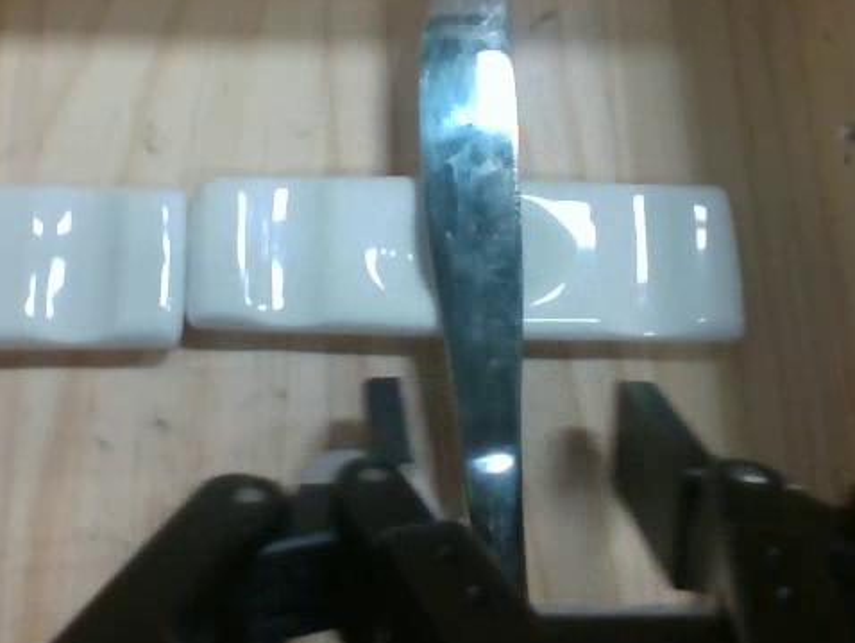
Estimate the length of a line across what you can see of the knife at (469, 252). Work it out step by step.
Physical size: about 1.8 cm
Edges: (430, 254), (521, 251)
Apparent size = sqrt((521 - 430)^2 + (254 - 251)^2) = 91 px
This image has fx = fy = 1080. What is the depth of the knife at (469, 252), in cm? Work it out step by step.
Distance = focal length * physical size / apparent size = 1080 * 1.8 / 91 = 21.4 cm
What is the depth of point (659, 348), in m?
0.230
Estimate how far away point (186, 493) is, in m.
0.215
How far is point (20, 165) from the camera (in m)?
0.233
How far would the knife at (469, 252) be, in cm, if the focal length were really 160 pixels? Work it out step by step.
Distance = focal length * physical size / apparent size = 160 * 1.8 / 91 = 3.2 cm
